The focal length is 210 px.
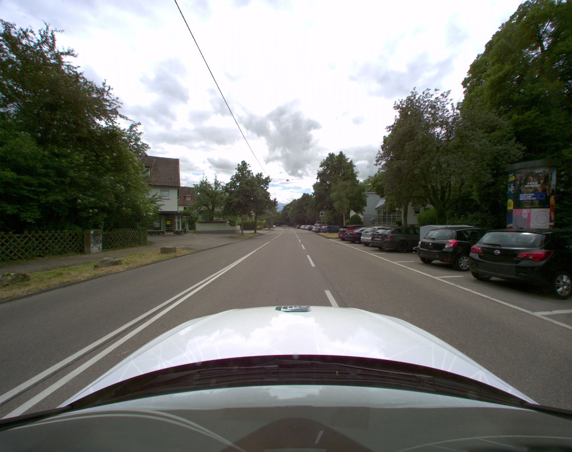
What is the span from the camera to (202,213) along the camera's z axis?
37319 mm

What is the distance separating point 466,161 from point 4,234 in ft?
65.7

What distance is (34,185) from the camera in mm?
8334

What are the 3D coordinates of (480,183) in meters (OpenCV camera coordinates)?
(11.98, -2.59, 13.48)

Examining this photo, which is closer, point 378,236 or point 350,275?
point 350,275

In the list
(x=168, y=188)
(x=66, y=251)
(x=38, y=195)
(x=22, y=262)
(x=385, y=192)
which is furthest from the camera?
(x=168, y=188)

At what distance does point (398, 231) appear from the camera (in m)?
12.1

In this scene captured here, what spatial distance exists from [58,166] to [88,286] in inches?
269

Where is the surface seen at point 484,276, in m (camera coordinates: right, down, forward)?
(5.41, 1.42, 5.96)

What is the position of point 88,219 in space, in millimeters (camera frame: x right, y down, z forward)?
(-10495, -267, 11158)

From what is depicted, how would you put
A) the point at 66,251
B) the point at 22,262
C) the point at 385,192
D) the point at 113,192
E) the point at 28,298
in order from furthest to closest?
1. the point at 385,192
2. the point at 113,192
3. the point at 66,251
4. the point at 22,262
5. the point at 28,298

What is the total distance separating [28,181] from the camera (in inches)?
311

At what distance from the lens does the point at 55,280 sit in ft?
19.3

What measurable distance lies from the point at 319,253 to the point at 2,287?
1065 centimetres

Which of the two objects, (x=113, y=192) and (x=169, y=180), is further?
(x=169, y=180)

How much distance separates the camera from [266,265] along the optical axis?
8.21 m

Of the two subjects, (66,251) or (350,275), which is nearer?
(350,275)

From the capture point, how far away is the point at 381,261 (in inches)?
343

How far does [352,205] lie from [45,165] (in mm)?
35038

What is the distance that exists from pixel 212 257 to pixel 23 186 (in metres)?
7.35

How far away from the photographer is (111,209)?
11.6 m

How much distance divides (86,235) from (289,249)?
10.6 meters

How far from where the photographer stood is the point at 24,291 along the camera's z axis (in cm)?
502
